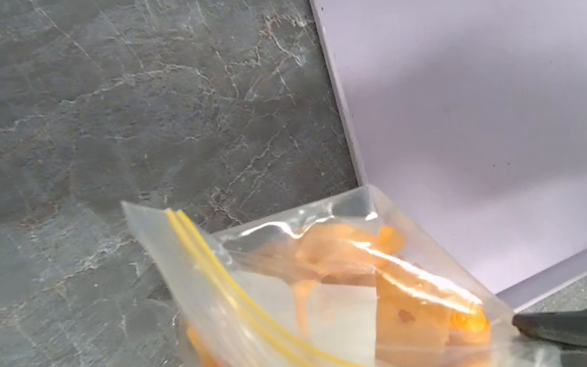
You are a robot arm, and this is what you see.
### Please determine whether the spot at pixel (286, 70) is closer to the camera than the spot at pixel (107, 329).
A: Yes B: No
B

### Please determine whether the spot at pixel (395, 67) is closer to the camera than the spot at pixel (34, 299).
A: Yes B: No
B

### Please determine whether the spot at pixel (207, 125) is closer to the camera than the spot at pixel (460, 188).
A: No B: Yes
B

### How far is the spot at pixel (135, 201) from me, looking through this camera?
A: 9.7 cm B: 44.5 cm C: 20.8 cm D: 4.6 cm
C

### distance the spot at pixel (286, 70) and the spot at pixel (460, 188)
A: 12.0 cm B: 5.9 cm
A

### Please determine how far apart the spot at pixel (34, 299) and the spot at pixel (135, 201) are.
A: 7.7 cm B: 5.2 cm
B

